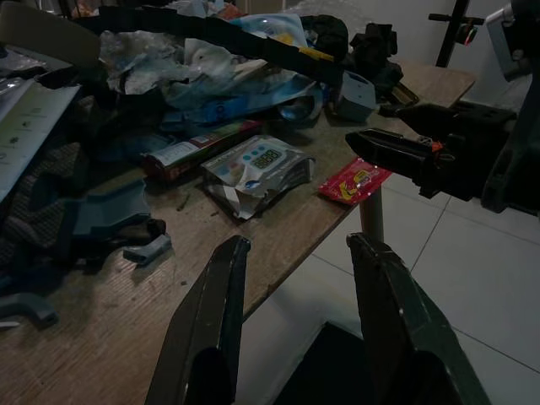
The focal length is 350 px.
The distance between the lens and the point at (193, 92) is 15.1 in.
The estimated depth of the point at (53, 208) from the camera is 9.0 in.
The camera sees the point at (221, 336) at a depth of 2.7 in.
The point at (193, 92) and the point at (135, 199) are 5.9 in apart.
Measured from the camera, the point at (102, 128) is 12.0 in away.
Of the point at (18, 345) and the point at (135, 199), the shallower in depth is the point at (18, 345).
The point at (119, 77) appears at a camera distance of 13.0 in.
